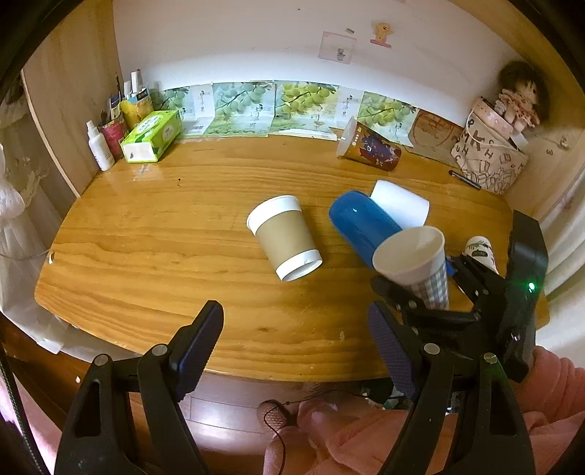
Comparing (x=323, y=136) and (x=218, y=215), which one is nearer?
(x=218, y=215)

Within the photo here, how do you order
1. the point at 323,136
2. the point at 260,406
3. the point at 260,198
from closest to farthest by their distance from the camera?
the point at 260,198 < the point at 323,136 < the point at 260,406

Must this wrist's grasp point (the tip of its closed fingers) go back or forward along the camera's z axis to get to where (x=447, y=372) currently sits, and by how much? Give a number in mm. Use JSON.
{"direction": "back", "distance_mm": 75}

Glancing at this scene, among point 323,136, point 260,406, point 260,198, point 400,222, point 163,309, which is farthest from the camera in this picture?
point 260,406

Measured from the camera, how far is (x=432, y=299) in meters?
0.169

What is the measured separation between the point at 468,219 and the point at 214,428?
112.9 centimetres

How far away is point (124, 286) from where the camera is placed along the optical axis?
0.801 feet

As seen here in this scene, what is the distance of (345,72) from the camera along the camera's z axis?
1.262 ft

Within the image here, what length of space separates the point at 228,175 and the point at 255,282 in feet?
0.666

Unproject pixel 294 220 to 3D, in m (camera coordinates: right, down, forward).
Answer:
(0.002, -0.027, 0.247)

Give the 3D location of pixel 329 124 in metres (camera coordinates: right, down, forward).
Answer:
(0.092, -0.297, 0.491)

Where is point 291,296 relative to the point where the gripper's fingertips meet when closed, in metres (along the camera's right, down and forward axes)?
(-0.001, 0.026, 0.132)

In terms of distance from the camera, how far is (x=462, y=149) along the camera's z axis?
44.9cm

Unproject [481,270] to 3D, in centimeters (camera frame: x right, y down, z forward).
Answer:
(20.2, 2.8, 17.7)

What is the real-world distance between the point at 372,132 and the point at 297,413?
990mm

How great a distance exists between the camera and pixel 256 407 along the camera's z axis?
2.430ft

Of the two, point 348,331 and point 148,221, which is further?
point 148,221

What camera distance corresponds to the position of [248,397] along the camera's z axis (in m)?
0.762

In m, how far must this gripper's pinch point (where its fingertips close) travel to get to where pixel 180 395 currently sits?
0.083

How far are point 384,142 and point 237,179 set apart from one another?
27.5 centimetres

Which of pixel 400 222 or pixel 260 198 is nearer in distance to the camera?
pixel 400 222

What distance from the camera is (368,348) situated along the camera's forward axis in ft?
0.761

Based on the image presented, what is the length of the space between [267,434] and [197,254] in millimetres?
860

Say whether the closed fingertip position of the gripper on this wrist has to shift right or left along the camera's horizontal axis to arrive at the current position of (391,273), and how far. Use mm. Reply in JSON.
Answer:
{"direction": "right", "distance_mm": 82}

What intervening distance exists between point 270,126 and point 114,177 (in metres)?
0.374

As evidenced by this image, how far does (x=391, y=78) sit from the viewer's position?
0.378 m

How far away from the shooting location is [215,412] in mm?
708
